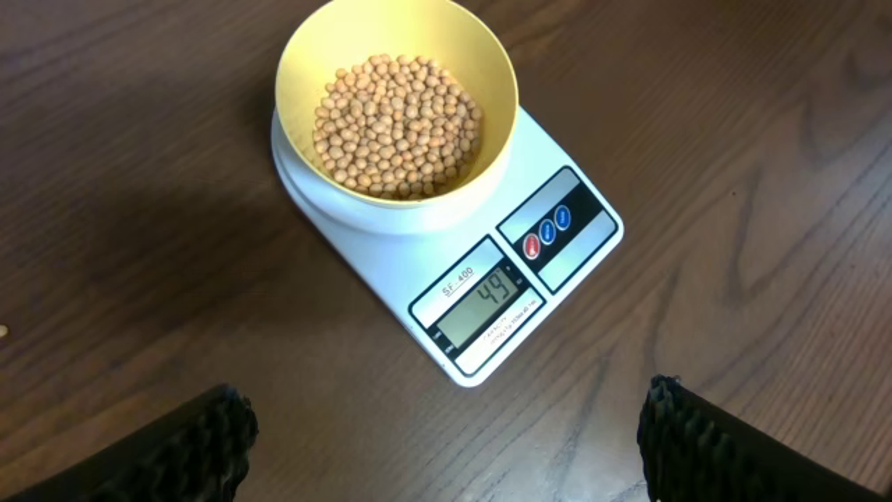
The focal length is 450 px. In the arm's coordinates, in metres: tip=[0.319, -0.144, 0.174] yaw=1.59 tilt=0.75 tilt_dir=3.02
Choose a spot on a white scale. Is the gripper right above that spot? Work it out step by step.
White scale: pixel (559, 285)
Spot straight below the gripper: (405, 394)
Offset right in the image ≈ 0.092 m
Offset up in the image ≈ 0.066 m
Image right, in the arm's axes = (cos(yaw), sin(yaw)) = (cos(1.59), sin(1.59)) = (-0.019, 1.000)
Image up, in the arm's axes = (-sin(yaw), cos(yaw)) = (-1.000, -0.019)
Move = offset right * image right + offset up * image up = 0.092 * (-0.019, 1.000) + 0.066 * (-1.000, -0.019) = (-0.068, 0.091) m
New position = tip + move = (0.319, -0.144) + (-0.068, 0.091) = (0.251, -0.053) m
Distance to move = sqrt((-0.068)^2 + 0.091^2) = 0.114 m
Lined up (within 0.02 m)? 0.114 >= 0.02, so no
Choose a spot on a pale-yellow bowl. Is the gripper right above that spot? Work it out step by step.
Pale-yellow bowl: pixel (491, 70)
Spot straight below the gripper: (405, 394)
Offset right in the image ≈ 0.036 m
Offset up in the image ≈ 0.169 m
Image right, in the arm's axes = (cos(yaw), sin(yaw)) = (cos(1.59), sin(1.59)) = (-0.019, 1.000)
Image up, in the arm's axes = (-sin(yaw), cos(yaw)) = (-1.000, -0.019)
Move = offset right * image right + offset up * image up = 0.036 * (-0.019, 1.000) + 0.169 * (-1.000, -0.019) = (-0.170, 0.033) m
New position = tip + move = (0.319, -0.144) + (-0.170, 0.033) = (0.149, -0.111) m
Distance to move = sqrt((-0.170)^2 + 0.033^2) = 0.173 m
Lined up (within 0.02 m)? 0.173 >= 0.02, so no
